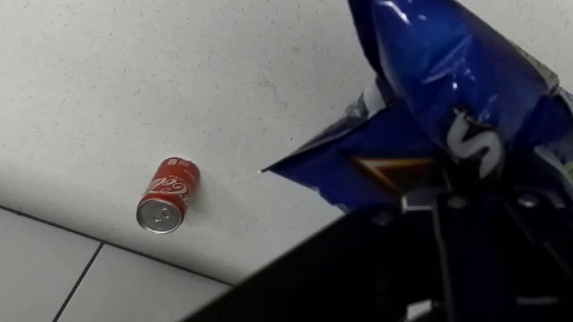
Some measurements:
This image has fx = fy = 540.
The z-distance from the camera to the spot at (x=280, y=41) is 26.9 inches.
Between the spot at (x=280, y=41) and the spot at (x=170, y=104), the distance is 6.8 inches.
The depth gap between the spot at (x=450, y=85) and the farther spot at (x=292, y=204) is 26.2 inches.
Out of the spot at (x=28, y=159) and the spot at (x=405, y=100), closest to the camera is the spot at (x=405, y=100).
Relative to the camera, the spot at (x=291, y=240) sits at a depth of 32.9 inches.
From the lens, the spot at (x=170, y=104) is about 29.2 inches away.
